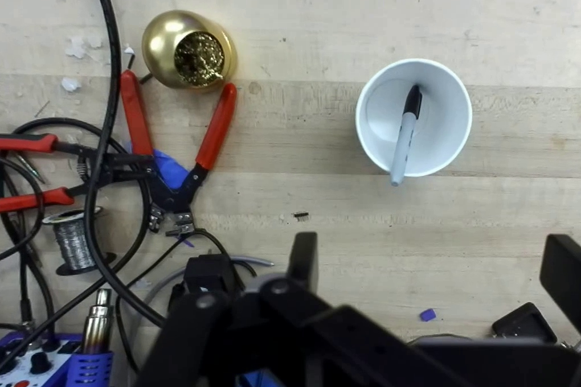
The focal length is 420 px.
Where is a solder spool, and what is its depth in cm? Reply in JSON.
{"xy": [68, 225], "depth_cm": 39.7}
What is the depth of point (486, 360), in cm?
9.0
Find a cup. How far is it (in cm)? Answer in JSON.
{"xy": [443, 126], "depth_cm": 36.7}
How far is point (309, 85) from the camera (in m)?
0.410
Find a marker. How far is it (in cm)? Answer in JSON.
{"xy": [412, 106], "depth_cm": 37.2}
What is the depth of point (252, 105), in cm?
41.5
